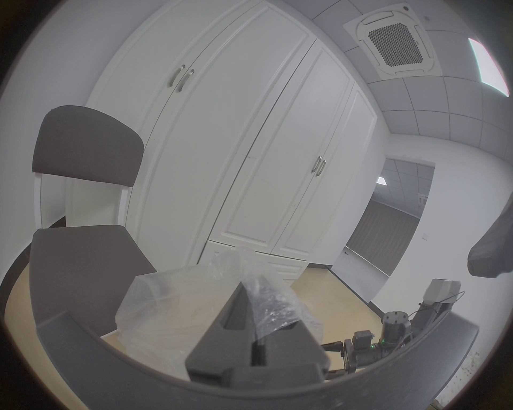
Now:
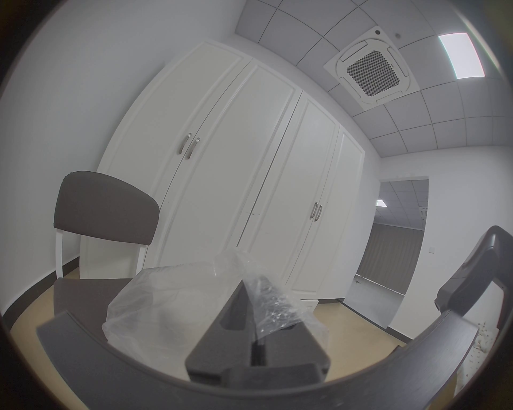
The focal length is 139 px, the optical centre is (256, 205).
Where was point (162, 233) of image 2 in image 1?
[147, 174]
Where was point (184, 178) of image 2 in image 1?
[173, 112]
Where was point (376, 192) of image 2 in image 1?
[380, 166]
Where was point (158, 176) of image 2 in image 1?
[145, 111]
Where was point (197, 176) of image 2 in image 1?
[188, 110]
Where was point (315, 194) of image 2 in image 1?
[319, 149]
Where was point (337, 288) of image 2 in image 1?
[327, 255]
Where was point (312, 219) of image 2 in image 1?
[313, 173]
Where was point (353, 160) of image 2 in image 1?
[364, 121]
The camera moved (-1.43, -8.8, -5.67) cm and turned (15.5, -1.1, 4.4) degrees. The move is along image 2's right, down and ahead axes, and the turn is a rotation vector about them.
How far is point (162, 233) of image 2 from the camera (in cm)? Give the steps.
Same point in image 1: (147, 174)
Lens distortion: too large to triangulate
Depth: about 54.5 cm
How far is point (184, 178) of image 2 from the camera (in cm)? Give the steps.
Same point in image 1: (173, 112)
Lens distortion: too large to triangulate
Depth: about 56.6 cm
